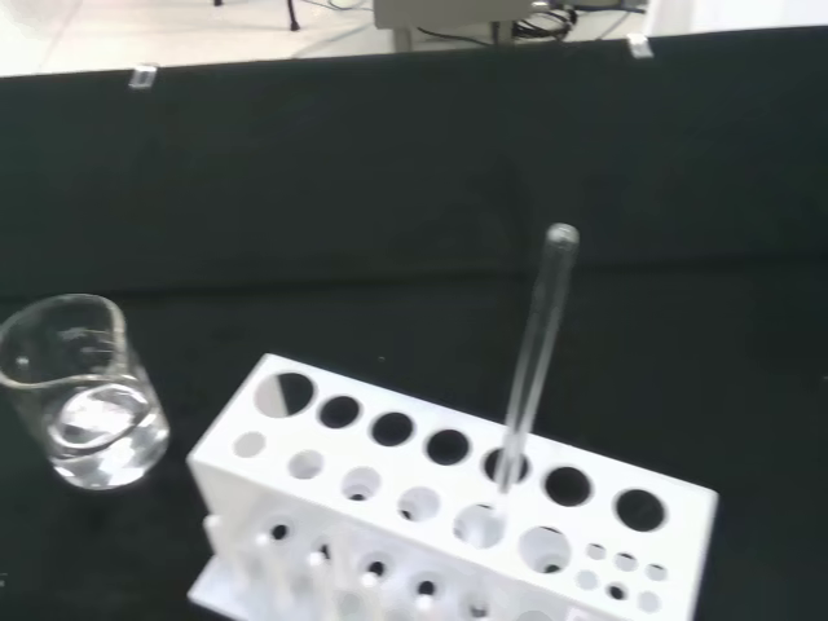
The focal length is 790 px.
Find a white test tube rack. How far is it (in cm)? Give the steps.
Location: (340, 520)
Edges: (199, 488), (703, 488)
Span in pixels = 703 - 199 = 504 px
Physical span ≈ 23.3 cm
Distance from the camera = focal length * physical span / span in pixels = 790 * 23.3 / 504 = 36.5 cm
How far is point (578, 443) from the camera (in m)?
0.469
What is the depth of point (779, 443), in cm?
46.4
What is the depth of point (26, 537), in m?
0.441
